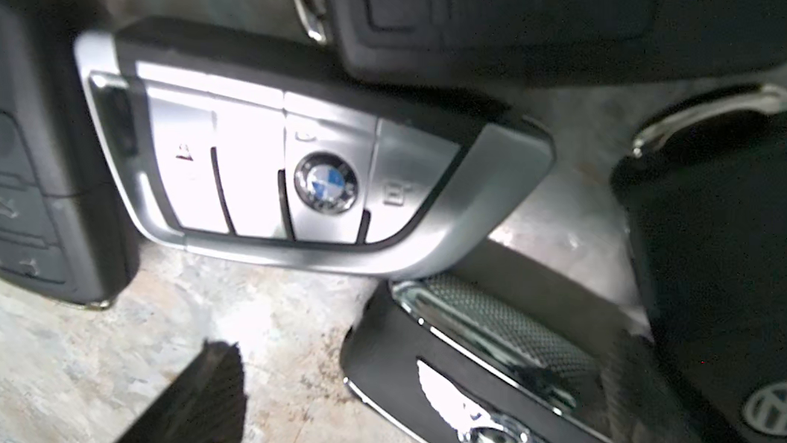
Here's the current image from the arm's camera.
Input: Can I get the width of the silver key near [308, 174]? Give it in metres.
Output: Approximately 0.037 metres.
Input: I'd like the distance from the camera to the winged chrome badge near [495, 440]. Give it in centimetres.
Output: That's 9.9 centimetres.
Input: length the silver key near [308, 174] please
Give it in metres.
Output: I make the silver key near [308, 174] about 0.074 metres.
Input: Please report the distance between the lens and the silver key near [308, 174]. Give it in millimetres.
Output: It's about 84 millimetres away.
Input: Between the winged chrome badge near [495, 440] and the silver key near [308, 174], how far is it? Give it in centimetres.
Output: They're about 6.2 centimetres apart.
